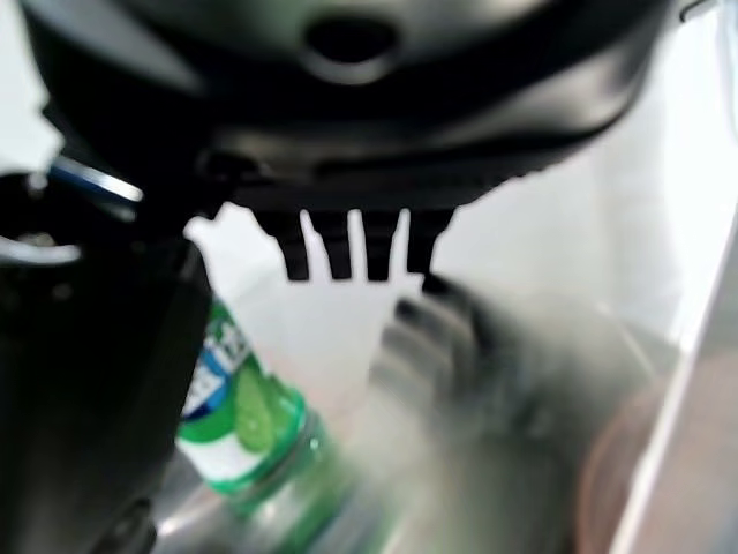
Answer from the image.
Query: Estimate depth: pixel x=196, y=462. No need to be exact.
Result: About 12 cm.
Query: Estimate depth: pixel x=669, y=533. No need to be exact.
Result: About 17 cm.
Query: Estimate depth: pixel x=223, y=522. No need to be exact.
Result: About 16 cm.
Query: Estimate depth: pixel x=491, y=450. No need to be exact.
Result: About 14 cm.
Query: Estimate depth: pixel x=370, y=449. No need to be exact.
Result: About 15 cm.
